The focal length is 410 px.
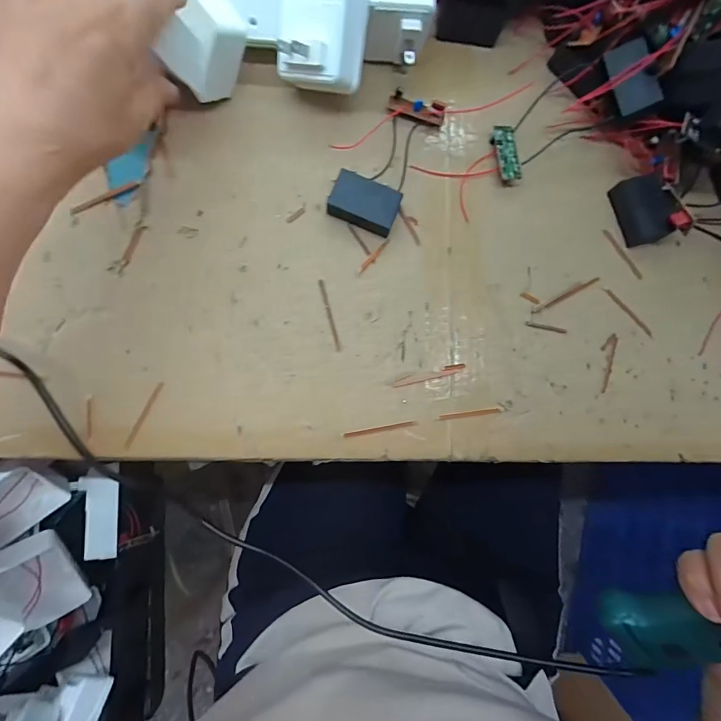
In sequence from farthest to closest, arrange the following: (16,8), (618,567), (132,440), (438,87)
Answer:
(618,567) > (438,87) > (132,440) > (16,8)

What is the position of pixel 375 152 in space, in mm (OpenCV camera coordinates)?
(11, -152, 299)

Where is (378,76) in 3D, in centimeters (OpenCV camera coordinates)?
(1.4, -22.0, 31.6)

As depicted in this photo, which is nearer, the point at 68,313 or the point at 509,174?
the point at 68,313

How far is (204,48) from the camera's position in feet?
0.85

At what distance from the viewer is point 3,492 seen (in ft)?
1.16

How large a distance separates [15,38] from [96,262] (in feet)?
0.42

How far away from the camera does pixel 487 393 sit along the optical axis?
0.29 meters

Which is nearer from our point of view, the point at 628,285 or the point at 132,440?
the point at 132,440

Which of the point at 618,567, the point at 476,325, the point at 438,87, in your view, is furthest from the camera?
the point at 618,567

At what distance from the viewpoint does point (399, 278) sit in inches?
11.73

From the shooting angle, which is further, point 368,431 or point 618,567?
point 618,567

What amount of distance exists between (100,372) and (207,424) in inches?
3.07

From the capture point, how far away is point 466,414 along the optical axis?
0.29m

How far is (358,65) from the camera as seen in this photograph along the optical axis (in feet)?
0.91

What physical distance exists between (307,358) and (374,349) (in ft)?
0.15

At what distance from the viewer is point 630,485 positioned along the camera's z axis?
0.41 m

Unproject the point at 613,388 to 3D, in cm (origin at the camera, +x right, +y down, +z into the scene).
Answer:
(18.8, 2.1, 30.4)

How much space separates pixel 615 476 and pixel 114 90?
512 mm

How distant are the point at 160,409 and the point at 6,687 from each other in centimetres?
38.3

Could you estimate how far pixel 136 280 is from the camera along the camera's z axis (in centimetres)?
28.1

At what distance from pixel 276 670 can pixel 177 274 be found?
259mm

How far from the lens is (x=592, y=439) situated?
295 mm
